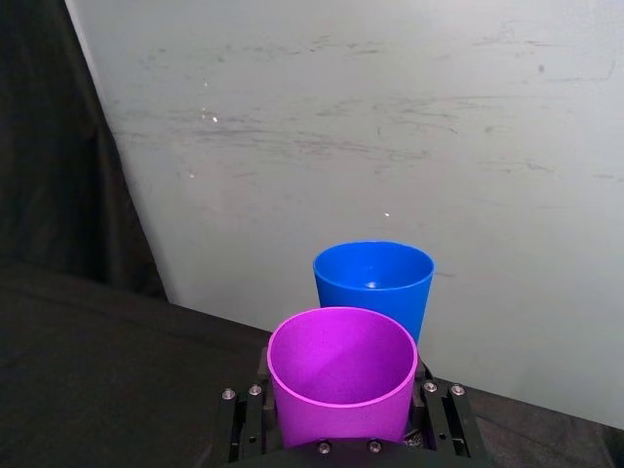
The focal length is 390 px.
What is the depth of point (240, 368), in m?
0.38
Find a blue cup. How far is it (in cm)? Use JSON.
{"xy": [384, 277], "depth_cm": 22.3}
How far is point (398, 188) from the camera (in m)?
0.57
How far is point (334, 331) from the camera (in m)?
0.16
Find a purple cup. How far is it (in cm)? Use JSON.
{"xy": [341, 361], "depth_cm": 16.0}
